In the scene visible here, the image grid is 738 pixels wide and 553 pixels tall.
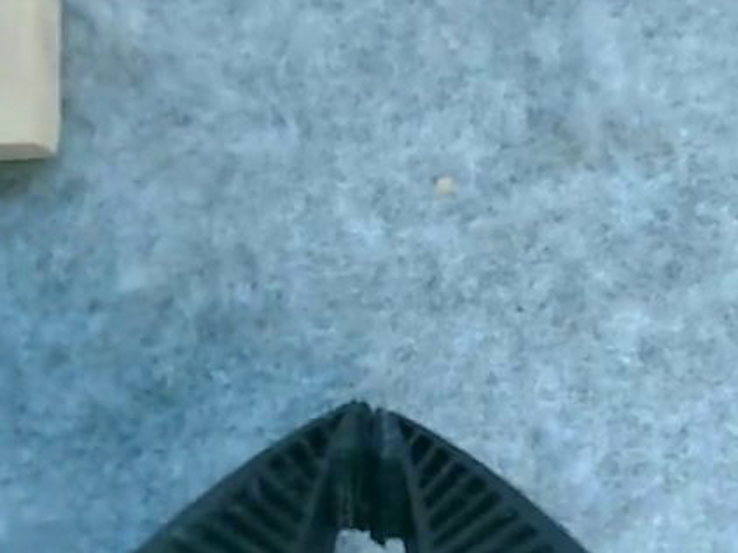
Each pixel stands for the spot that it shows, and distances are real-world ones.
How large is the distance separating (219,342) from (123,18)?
0.195 feet

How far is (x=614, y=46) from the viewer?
13.9 centimetres

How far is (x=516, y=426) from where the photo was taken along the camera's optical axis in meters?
0.132

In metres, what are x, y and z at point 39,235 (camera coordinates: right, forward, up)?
(-0.055, 0.138, 0.007)

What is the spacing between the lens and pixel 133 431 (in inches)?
5.24

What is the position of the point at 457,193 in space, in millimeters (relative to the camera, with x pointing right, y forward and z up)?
(15, 137, 15)

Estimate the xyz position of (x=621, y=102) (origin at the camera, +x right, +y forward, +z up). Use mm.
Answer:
(45, 138, 31)

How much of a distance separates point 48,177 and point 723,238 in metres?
0.117

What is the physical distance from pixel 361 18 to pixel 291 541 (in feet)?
0.296

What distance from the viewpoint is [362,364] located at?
0.438 ft

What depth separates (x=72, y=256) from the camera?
137 mm

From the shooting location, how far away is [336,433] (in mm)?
117

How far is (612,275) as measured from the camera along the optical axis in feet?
0.442

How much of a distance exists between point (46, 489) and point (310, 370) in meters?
0.046

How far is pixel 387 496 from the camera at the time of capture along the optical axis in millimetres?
113

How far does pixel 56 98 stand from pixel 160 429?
58mm

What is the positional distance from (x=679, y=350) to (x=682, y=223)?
0.022 metres

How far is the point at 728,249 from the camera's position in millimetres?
134
